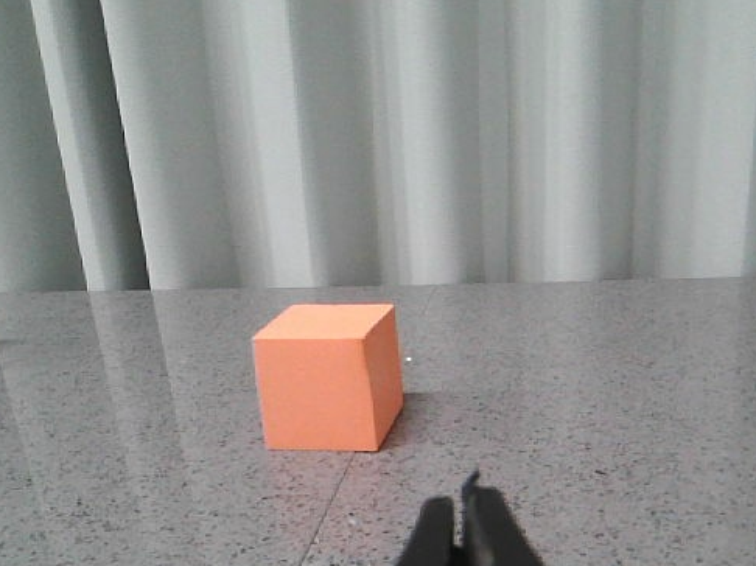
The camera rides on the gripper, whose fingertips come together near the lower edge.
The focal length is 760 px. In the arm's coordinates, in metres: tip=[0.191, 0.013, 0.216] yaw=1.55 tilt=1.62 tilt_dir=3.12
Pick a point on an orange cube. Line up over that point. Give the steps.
Orange cube: at (327, 375)
Spot straight below the gripper: below the picture
Error right in the picture: about -0.070 m
Error up in the picture: about 0.258 m
Picture right, in the arm's axes = (cos(yaw), sin(yaw)) = (cos(1.55), sin(1.55)) = (0.021, 1.000)
Picture up, in the arm's axes = (-sin(yaw), cos(yaw)) = (-1.000, 0.021)
Move = error right * picture right + error up * picture up = -0.070 * (0.021, 1.000) + 0.258 * (-1.000, 0.021) = (-0.259, -0.065) m
Target = tip + move = (0.191, 0.013) + (-0.259, -0.065) = (-0.068, -0.052) m
Length of the move = sqrt((-0.259)^2 + (-0.065)^2) = 0.267 m
Lined up to begin with (within 0.02 m)? 0.267 >= 0.02, so no
